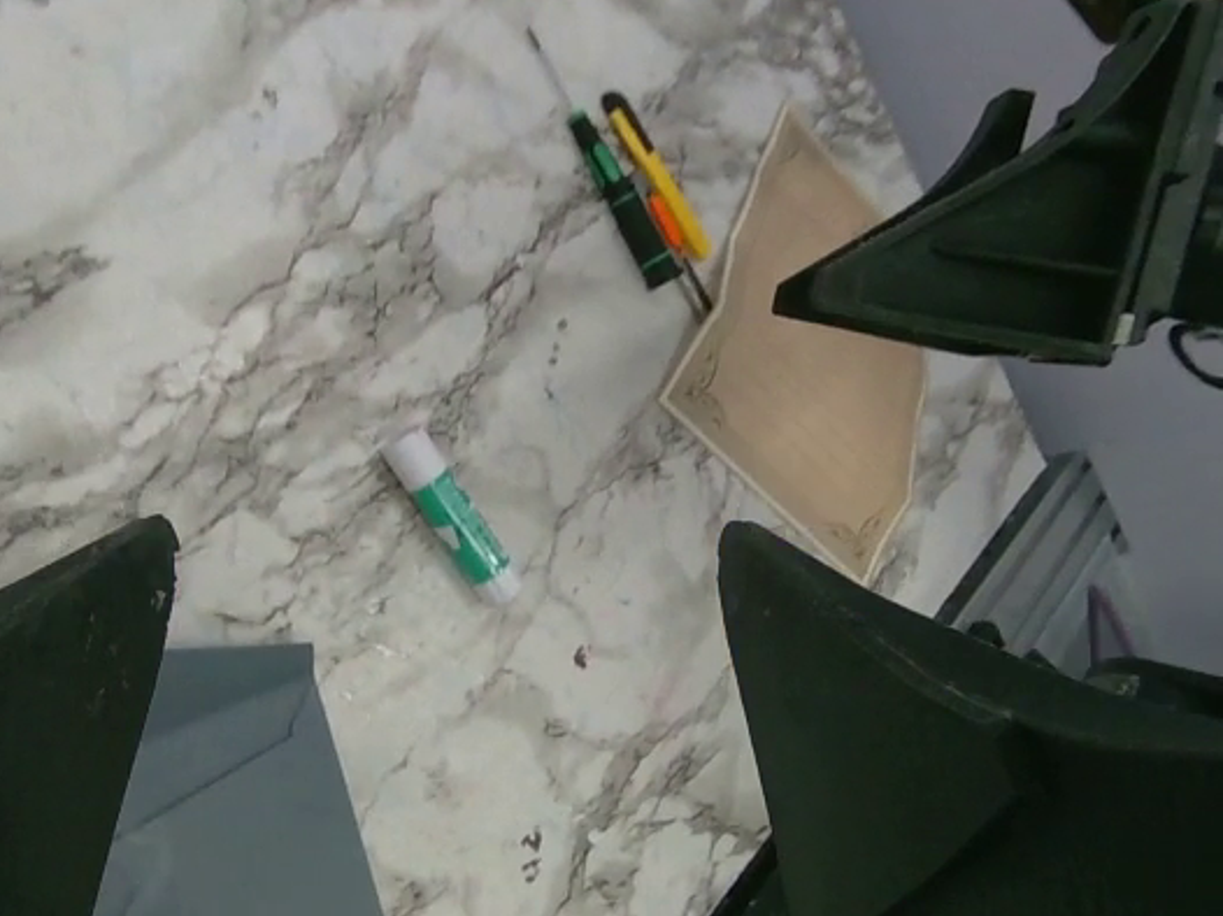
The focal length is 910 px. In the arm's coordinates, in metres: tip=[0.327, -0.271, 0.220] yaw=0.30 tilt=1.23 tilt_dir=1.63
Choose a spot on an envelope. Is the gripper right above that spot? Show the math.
Envelope: at (238, 870)
Going straight down, the gripper lands at: (144, 621)
Offset right in the picture ~ 0.039 m
Offset up in the picture ~ -0.083 m
Picture right, in the arm's axes = (cos(yaw), sin(yaw)) = (cos(0.30), sin(0.30)) = (0.955, 0.296)
Picture up, in the arm's axes = (-sin(yaw), cos(yaw)) = (-0.296, 0.955)
Move = offset right * picture right + offset up * picture up = 0.039 * (0.955, 0.296) + (-0.083) * (-0.296, 0.955) = (0.062, -0.068) m
Goal = tip + move = (0.327, -0.271) + (0.062, -0.068) = (0.389, -0.339) m
Distance to move = sqrt(0.062**2 + (-0.068)**2) = 0.092 m
Lined up (within 0.02 m)? 0.092 >= 0.02, so no
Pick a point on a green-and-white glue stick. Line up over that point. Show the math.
Green-and-white glue stick: at (415, 456)
Going straight down, the gripper lands at: (144, 621)
Offset right in the picture ~ 0.093 m
Offset up in the picture ~ 0.068 m
Picture right, in the arm's axes = (cos(yaw), sin(yaw)) = (cos(0.30), sin(0.30)) = (0.955, 0.296)
Picture up, in the arm's axes = (-sin(yaw), cos(yaw)) = (-0.296, 0.955)
Move = offset right * picture right + offset up * picture up = 0.093 * (0.955, 0.296) + 0.068 * (-0.296, 0.955) = (0.069, 0.092) m
Goal = tip + move = (0.327, -0.271) + (0.069, 0.092) = (0.396, -0.179) m
Distance to move = sqrt(0.069**2 + 0.092**2) = 0.115 m
Already lined up (within 0.02 m)? 0.115 >= 0.02, so no
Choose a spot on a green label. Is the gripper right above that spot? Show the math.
Green label: at (445, 507)
Going straight down, the gripper lands at: (144, 621)
Offset right in the picture ~ 0.108 m
Offset up in the picture ~ 0.048 m
Picture right, in the arm's axes = (cos(yaw), sin(yaw)) = (cos(0.30), sin(0.30)) = (0.955, 0.296)
Picture up, in the arm's axes = (-sin(yaw), cos(yaw)) = (-0.296, 0.955)
Move = offset right * picture right + offset up * picture up = 0.108 * (0.955, 0.296) + 0.048 * (-0.296, 0.955) = (0.089, 0.078) m
Goal = tip + move = (0.327, -0.271) + (0.089, 0.078) = (0.416, -0.193) m
Distance to move = sqrt(0.089**2 + 0.078**2) = 0.118 m
Lined up (within 0.02 m)? 0.118 >= 0.02, so no
